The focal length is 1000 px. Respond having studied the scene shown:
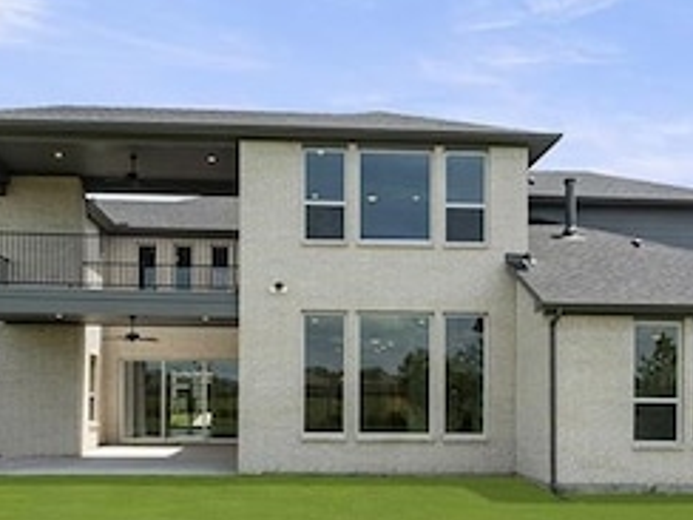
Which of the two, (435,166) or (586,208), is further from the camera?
(586,208)

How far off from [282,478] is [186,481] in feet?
6.03

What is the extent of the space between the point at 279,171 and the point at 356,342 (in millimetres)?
3692

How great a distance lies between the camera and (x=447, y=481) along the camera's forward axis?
18312 mm

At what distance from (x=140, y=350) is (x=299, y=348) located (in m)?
11.1

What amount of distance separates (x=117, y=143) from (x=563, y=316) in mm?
9437

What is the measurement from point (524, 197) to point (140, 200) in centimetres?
1552

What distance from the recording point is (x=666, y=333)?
57.8ft

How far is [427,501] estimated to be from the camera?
15.3 m

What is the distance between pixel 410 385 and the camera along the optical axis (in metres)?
19.8

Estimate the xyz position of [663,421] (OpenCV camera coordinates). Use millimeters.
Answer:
(5518, 2840, 17422)

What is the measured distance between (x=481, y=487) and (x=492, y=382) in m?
2.92

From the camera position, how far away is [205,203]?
1240 inches

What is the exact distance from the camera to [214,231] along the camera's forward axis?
28.9m

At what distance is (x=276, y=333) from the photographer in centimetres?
1974

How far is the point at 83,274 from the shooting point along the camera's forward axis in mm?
23964

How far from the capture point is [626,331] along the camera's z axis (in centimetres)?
1745

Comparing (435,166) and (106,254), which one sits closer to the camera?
(435,166)

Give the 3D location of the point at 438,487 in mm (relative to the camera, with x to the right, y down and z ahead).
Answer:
(1614, 3991, 17361)

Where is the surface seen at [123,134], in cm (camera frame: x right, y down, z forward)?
(-433, -239, 1963)

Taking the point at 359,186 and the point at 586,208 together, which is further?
the point at 586,208
